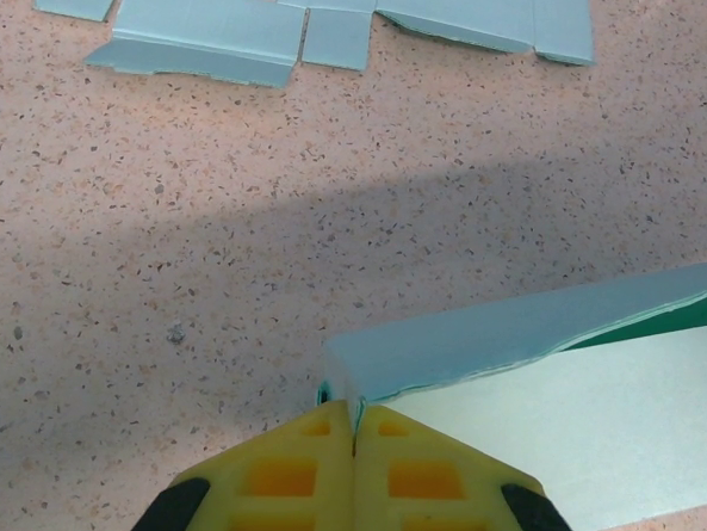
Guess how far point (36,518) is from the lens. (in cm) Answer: 17.2cm.
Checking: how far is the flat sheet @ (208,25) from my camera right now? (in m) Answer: 0.254m.
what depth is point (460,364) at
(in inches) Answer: 3.9in.
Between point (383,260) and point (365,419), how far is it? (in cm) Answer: 14.7cm.
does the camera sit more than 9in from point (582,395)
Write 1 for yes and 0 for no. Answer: 0
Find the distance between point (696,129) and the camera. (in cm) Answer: 28.4cm.
